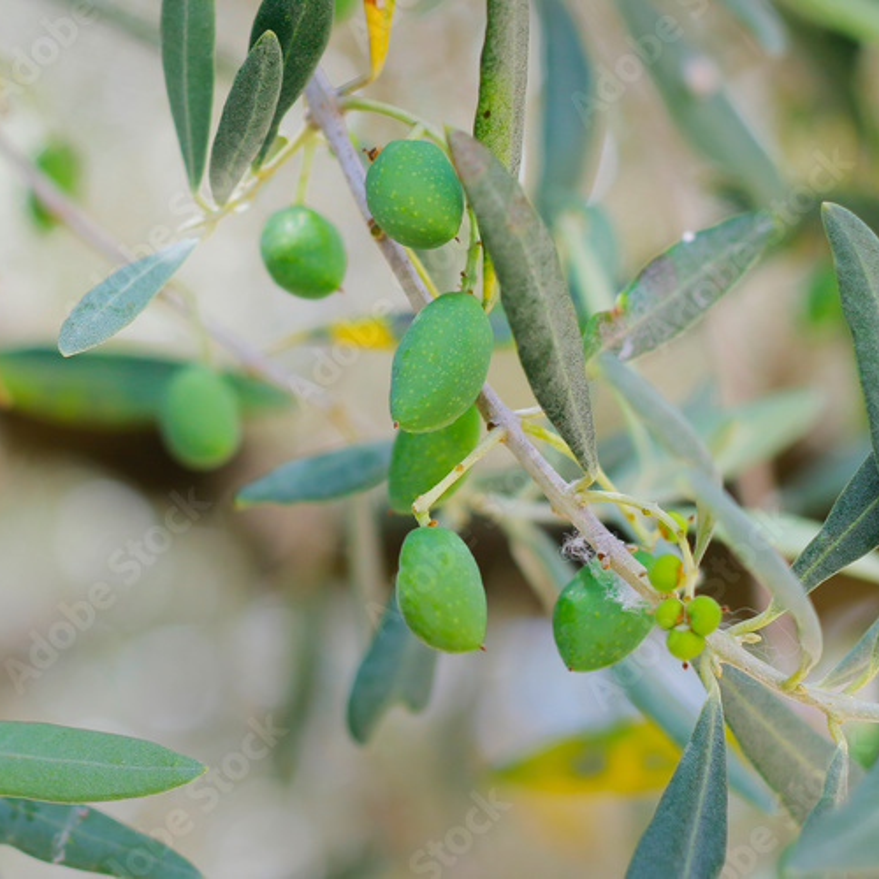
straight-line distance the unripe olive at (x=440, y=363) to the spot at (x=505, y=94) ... 0.036 m.
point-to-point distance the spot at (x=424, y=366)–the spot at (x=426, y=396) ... 0.004 m.
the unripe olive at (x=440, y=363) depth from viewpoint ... 0.161 m.
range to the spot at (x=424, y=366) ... 0.161 m.
